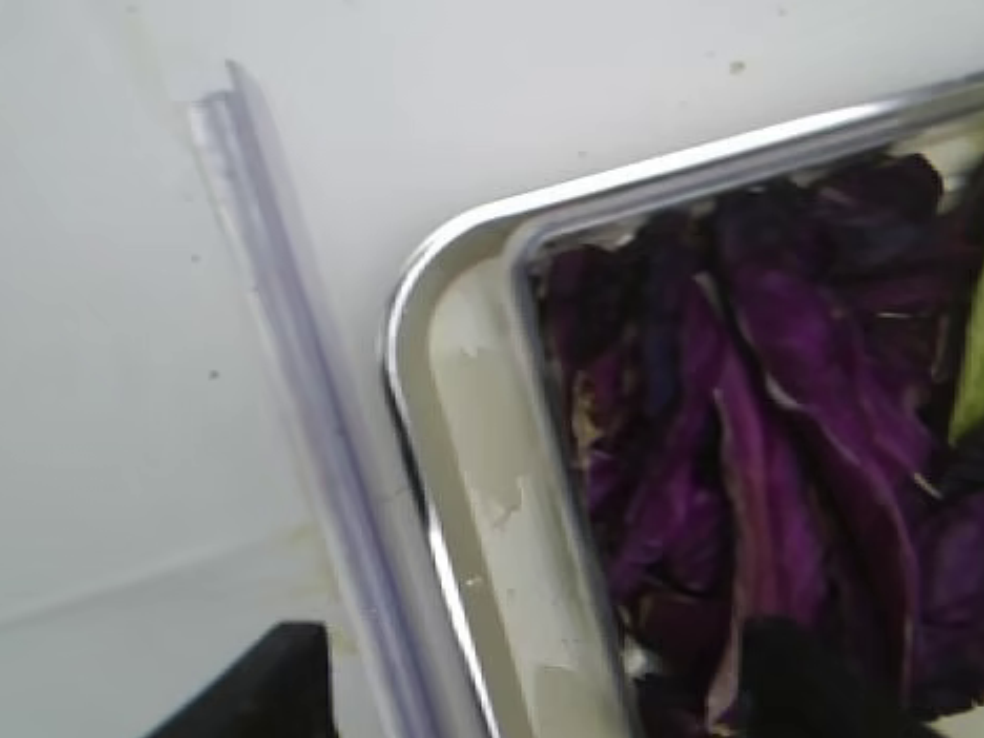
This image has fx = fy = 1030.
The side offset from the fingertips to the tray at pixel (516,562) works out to 0.3 centimeters to the left.
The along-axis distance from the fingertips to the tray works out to 10.9 centimeters.
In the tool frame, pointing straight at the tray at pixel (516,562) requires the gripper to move down.
